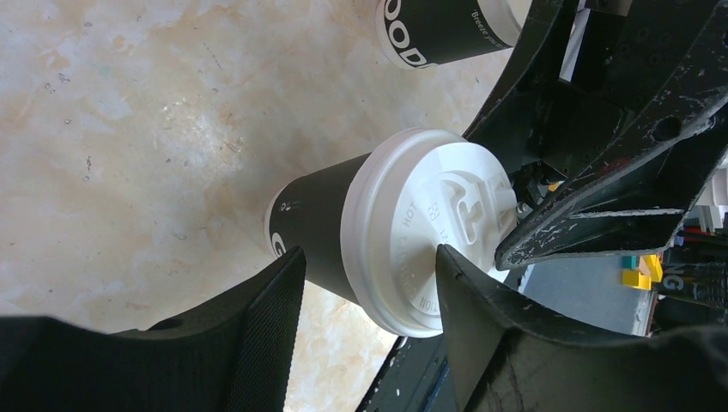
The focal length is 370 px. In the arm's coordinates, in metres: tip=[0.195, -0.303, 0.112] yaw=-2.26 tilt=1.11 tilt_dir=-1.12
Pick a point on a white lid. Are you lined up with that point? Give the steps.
White lid: at (431, 196)
Where the gripper would land if it went straight down: (370, 254)
Offset right in the image ~ 0.012 m
Offset up in the image ~ 0.023 m
Image right, in the arm's axes = (cos(yaw), sin(yaw)) = (cos(-2.26), sin(-2.26)) = (-0.636, -0.772)
Image up, in the arm's axes = (-sin(yaw), cos(yaw)) = (0.772, -0.636)
Move = offset right * image right + offset up * image up = 0.012 * (-0.636, -0.772) + 0.023 * (0.772, -0.636) = (0.010, -0.024) m
Target = tip + move = (0.195, -0.303) + (0.010, -0.024) = (0.205, -0.327) m
Length of the move = sqrt(0.010**2 + (-0.024)**2) = 0.026 m
Lined up (within 0.02 m)? 0.026 >= 0.02, so no
